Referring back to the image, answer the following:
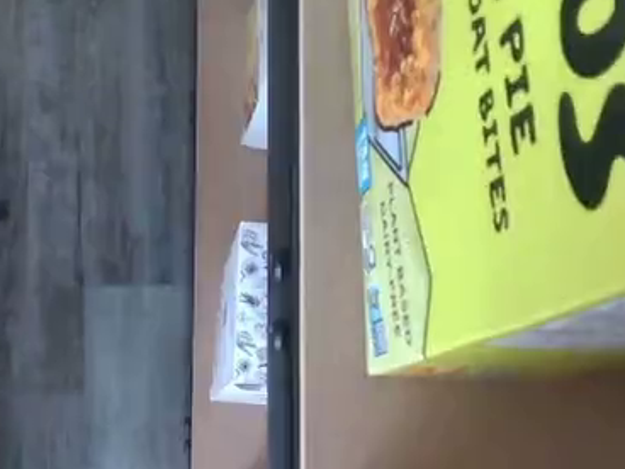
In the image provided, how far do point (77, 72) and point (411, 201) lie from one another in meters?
0.853

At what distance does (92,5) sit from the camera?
1.048 metres

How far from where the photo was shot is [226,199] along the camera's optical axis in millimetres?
947

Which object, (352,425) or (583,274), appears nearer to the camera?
(583,274)

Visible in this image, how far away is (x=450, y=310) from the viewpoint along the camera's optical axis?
20.6cm

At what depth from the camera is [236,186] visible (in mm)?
952

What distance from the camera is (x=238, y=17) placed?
99.2 cm

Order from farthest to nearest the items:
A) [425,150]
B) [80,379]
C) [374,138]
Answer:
[80,379] > [374,138] > [425,150]

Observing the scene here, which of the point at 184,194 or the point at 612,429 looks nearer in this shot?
the point at 612,429

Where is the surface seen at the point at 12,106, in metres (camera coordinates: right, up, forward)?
(-0.288, 0.122, 1.010)

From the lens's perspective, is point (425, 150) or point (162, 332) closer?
point (425, 150)

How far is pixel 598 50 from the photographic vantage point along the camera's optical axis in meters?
0.148

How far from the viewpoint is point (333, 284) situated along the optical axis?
27.3cm

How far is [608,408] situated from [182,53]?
84.0 centimetres

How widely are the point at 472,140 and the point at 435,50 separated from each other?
0.028 meters

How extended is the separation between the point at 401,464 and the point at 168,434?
0.722m

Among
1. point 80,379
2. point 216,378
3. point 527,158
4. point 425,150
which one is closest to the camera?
point 527,158

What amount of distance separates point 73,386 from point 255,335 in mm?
292

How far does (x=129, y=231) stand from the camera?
998 mm

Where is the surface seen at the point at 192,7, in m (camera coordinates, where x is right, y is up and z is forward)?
(-0.121, 0.229, 1.066)

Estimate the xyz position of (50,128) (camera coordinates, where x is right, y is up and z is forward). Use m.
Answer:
(-0.253, 0.102, 1.010)

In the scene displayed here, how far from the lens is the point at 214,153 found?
3.137 feet

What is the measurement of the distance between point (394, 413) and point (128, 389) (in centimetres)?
72.8
